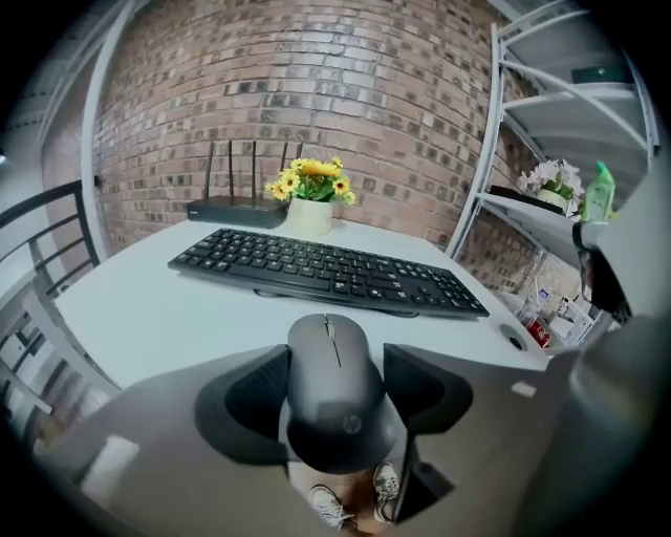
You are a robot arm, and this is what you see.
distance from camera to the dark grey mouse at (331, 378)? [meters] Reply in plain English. The range from the camera to the dark grey mouse at (331, 378) is 0.066 meters.
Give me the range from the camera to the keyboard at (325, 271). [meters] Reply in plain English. The camera is separated from the keyboard at (325, 271) by 0.185 meters.
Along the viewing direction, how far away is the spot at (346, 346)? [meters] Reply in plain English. The depth of the spot at (346, 346) is 0.081 meters.
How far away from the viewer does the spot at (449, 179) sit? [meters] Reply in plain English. The range from the camera to the spot at (449, 179) is 0.496 meters.
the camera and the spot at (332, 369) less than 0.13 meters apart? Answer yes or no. yes
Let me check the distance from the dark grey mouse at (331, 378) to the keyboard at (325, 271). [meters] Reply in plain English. A straight line from the dark grey mouse at (331, 378) to the keyboard at (325, 271) would be 0.129 meters long.
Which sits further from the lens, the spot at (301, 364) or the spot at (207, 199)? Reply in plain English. As for the spot at (207, 199) and the spot at (301, 364), the farther away is the spot at (207, 199).
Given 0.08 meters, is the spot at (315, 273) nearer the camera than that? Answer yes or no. no
